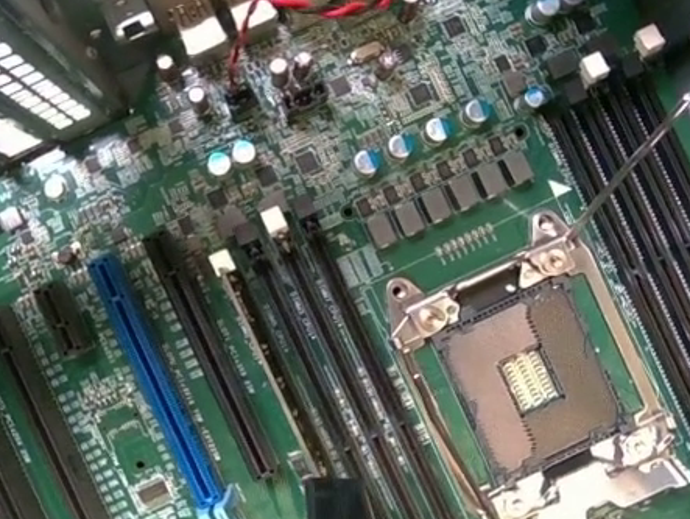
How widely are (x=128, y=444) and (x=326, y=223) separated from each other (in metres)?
0.103

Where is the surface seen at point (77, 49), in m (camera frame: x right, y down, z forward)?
(-0.077, -0.061, 0.171)

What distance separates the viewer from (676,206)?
22.2 cm

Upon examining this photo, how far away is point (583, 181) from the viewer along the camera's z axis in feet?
0.716

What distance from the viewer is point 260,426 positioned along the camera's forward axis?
20.9cm

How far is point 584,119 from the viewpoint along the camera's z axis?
0.219m

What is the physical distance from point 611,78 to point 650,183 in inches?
1.53

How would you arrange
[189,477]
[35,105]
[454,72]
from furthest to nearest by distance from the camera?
[454,72] → [189,477] → [35,105]

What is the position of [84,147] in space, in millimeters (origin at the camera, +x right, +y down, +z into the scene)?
(-91, -39, 208)

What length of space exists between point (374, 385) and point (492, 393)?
1.63 inches

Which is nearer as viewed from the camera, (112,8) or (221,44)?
(112,8)

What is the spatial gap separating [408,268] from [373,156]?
41 millimetres

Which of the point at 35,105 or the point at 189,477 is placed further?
the point at 189,477

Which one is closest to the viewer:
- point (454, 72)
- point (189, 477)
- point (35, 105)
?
point (35, 105)

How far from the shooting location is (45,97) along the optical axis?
0.168 meters

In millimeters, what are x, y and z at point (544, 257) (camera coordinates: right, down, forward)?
(67, 0, 215)

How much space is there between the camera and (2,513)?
19.4 centimetres

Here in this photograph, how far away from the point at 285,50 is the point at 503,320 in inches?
4.75

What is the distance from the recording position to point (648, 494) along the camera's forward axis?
208 mm

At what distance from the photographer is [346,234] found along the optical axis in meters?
0.215

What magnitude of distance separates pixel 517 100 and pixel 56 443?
199 millimetres

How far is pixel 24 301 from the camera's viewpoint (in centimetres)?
20.3

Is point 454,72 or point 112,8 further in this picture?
point 454,72
